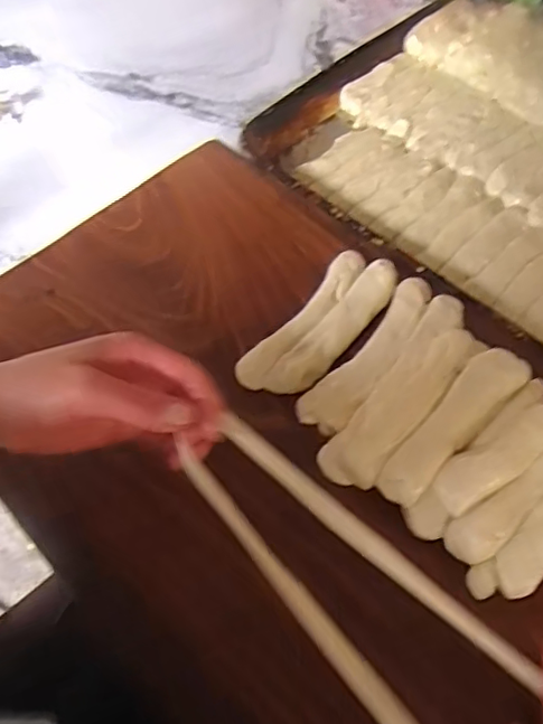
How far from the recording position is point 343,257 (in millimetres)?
507

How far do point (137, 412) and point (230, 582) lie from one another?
0.430 feet

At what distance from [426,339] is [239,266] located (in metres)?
0.174

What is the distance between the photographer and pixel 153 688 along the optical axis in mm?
412

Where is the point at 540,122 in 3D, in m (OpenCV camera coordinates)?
(0.289, -0.257, 0.629)

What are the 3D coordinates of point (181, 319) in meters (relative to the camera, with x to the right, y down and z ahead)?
(-0.068, -0.037, 0.513)

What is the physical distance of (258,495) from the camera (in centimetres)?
41.3

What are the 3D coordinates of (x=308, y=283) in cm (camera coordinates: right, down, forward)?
(3.3, -6.6, 50.3)

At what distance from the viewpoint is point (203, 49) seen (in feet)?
2.644

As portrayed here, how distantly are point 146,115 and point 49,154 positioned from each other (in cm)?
12.2

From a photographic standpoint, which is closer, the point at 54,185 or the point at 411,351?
the point at 411,351

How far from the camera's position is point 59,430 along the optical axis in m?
0.360

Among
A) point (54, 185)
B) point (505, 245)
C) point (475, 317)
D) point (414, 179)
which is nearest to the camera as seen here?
point (475, 317)

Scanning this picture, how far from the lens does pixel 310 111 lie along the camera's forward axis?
2.229ft

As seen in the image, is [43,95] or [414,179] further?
[43,95]

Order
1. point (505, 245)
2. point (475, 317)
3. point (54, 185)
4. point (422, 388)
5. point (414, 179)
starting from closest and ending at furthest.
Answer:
point (422, 388)
point (475, 317)
point (505, 245)
point (414, 179)
point (54, 185)

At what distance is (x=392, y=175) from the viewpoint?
614 mm

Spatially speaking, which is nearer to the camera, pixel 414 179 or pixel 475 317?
pixel 475 317

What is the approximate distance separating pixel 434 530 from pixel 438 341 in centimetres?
13.2

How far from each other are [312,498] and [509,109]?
1.645 feet

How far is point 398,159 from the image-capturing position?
2.066 ft

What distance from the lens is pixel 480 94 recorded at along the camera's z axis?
65.9cm

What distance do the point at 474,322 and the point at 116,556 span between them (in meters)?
0.297
